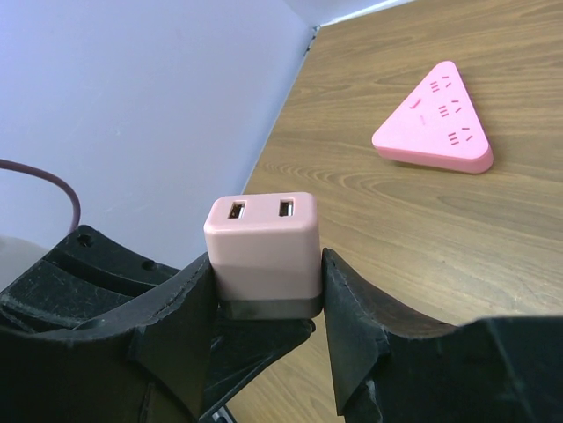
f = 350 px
The plug located at (x=262, y=242) — depth? Answer in a sentence.
=> I'd say 11.8 cm.
How far from the camera would you say the triangular strip located at (x=433, y=119) is? Answer in a sentence.
=> Its depth is about 39.1 cm.
What's the range from the camera to point (x=438, y=100)? Answer in a sentence.
=> That's 39.8 cm.
What is the depth value of point (x=315, y=389)? Answer in a sentence.
=> It's roughly 42.3 cm from the lens.
ok so point (x=456, y=314) and point (x=59, y=100), which one is further away from the camera in this shot
Answer in a sentence.
=> Point (x=59, y=100) is more distant.
